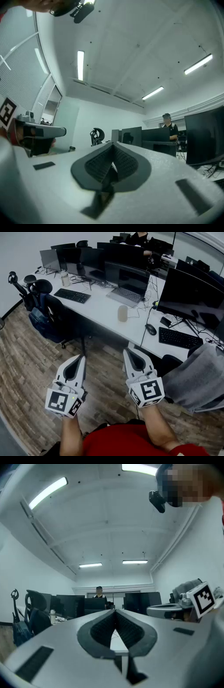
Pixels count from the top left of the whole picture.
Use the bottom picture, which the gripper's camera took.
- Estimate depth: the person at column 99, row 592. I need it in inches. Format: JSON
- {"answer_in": 77.1}
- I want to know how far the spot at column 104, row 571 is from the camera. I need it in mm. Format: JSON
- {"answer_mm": 4294}
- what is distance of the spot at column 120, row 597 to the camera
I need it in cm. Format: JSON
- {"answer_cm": 388.7}
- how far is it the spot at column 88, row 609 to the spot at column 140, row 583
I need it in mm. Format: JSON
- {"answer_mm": 3173}
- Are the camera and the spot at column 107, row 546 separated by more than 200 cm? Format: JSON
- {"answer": true}
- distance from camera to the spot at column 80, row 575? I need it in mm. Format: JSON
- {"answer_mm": 4461}
